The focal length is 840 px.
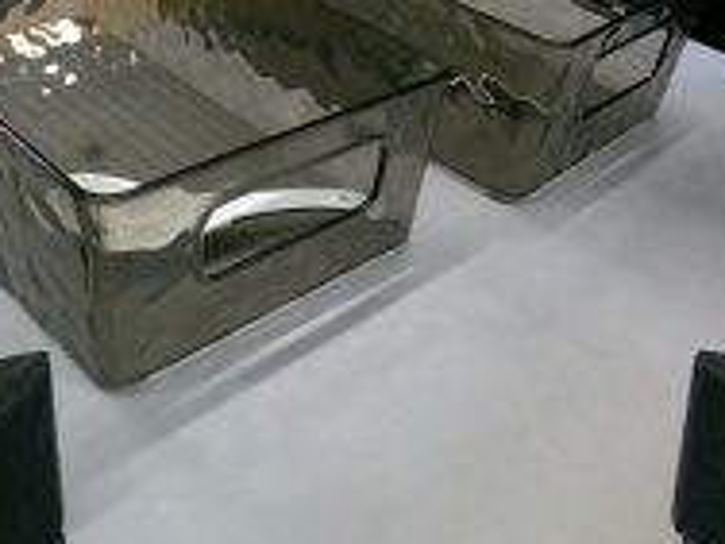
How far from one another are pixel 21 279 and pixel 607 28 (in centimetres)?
25.7

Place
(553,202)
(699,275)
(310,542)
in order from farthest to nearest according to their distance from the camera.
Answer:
(553,202) → (699,275) → (310,542)

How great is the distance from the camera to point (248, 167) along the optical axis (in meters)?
0.25

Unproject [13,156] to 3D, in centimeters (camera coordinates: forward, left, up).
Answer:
(24.5, 10.3, 3.4)

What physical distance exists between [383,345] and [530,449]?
6.4 centimetres

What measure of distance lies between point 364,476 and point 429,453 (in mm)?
24

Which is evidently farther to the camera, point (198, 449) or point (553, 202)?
point (553, 202)

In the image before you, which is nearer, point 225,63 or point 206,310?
point 206,310

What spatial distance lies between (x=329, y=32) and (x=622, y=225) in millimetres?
157

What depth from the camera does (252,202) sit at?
32.5 centimetres

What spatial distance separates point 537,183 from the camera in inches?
15.52

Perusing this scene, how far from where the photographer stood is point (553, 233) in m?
0.38

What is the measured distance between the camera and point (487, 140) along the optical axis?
38.3cm

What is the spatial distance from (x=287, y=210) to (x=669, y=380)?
0.516ft

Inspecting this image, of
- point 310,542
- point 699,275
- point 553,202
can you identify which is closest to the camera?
point 310,542

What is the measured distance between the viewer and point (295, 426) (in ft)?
0.88

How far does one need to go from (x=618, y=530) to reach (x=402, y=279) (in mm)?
127

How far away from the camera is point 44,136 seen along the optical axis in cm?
37.6

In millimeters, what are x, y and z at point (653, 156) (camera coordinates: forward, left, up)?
(446, -148, 58)

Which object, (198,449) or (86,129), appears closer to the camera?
(198,449)

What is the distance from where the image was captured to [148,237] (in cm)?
23.8

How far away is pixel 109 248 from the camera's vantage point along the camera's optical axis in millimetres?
232

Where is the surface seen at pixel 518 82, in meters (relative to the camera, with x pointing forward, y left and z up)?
(0.362, -0.064, 0.078)
